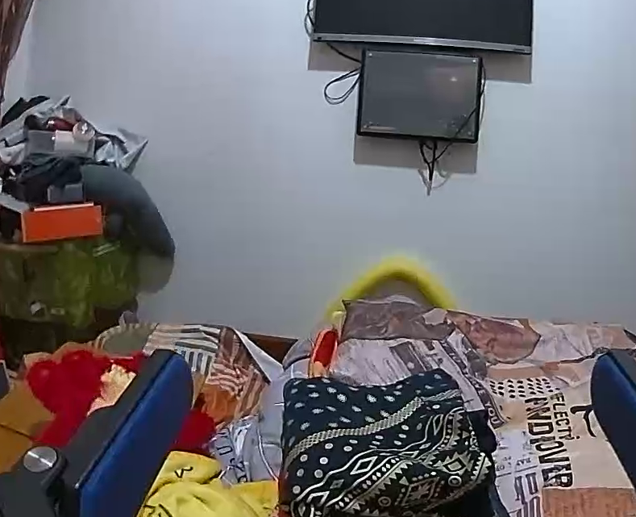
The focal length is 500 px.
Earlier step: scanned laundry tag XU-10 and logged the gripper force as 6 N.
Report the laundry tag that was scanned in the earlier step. XU-10
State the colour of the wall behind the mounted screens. White or light grey
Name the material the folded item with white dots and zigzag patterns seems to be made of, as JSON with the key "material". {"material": "fabric"}
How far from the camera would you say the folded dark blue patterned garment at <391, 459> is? around 0.42 meters
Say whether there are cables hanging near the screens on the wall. Yes, there are
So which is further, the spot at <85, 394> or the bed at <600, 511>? the spot at <85, 394>
